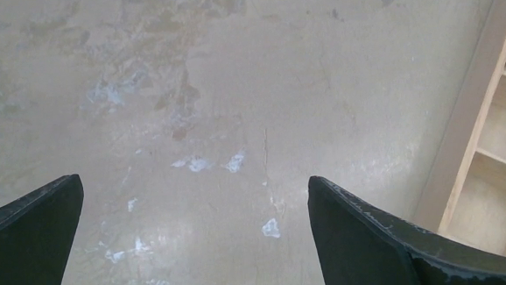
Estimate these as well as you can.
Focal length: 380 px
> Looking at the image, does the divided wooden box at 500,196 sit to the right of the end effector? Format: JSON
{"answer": true}
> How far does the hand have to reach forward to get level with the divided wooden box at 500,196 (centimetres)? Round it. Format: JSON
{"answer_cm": 10}
